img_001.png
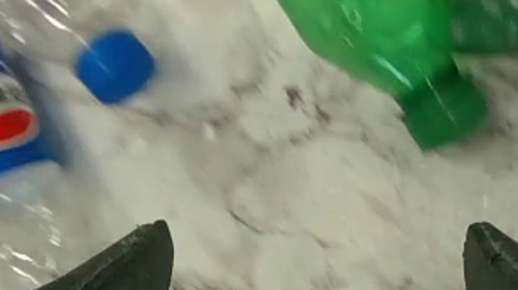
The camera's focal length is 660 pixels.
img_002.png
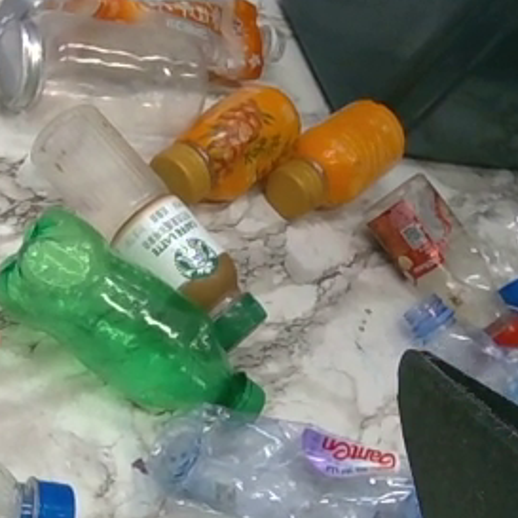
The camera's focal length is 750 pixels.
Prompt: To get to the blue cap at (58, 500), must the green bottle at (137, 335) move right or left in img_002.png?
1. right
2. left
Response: 2

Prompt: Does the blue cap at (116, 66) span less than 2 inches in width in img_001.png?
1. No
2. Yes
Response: 2

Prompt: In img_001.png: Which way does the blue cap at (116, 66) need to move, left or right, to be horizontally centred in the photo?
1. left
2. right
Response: 2

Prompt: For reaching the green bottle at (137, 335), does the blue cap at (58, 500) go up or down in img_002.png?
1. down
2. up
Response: 2

